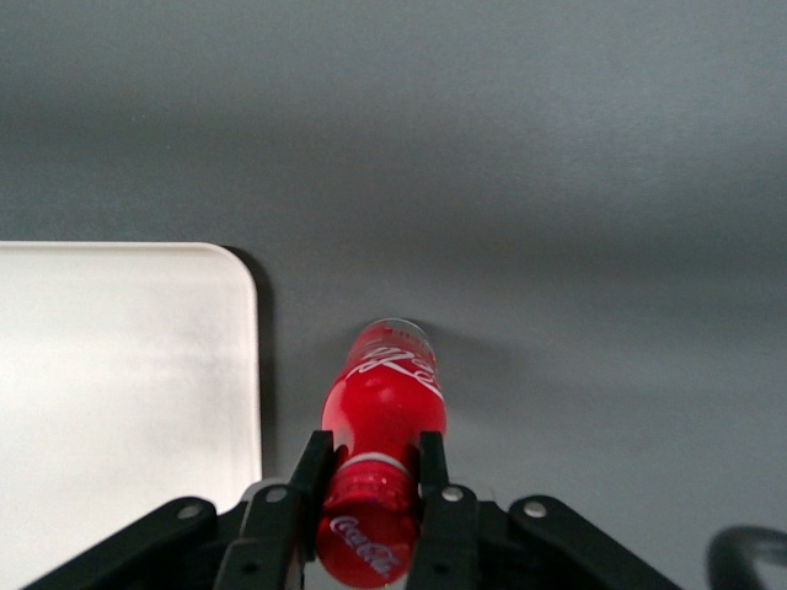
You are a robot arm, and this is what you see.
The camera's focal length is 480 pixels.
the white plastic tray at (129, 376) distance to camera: 0.307 m
